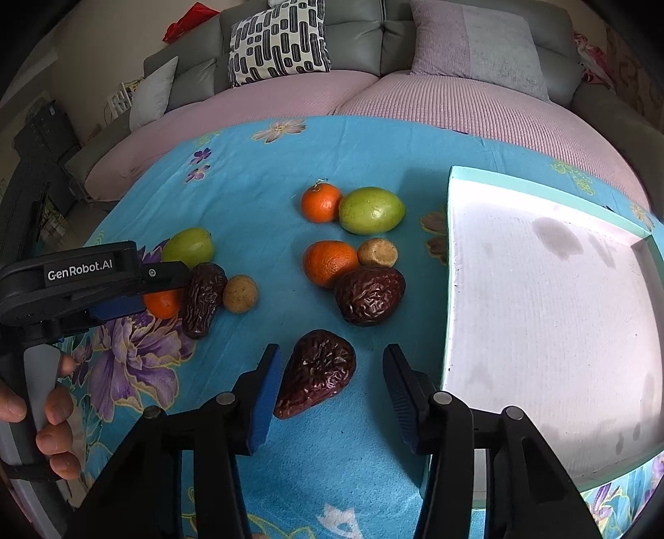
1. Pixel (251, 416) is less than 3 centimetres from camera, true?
No
